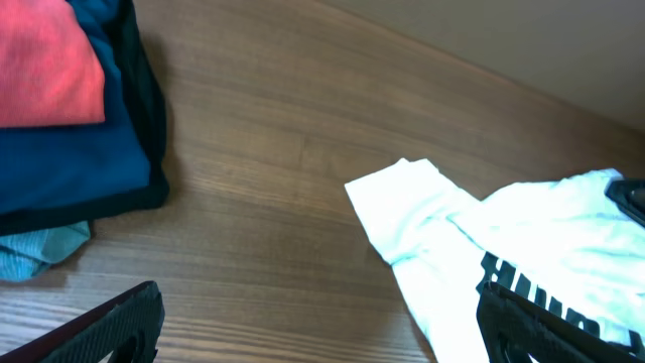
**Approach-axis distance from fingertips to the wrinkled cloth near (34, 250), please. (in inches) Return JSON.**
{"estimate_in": 4.3}

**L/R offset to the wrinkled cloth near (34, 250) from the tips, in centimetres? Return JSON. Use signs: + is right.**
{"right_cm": -20.0}

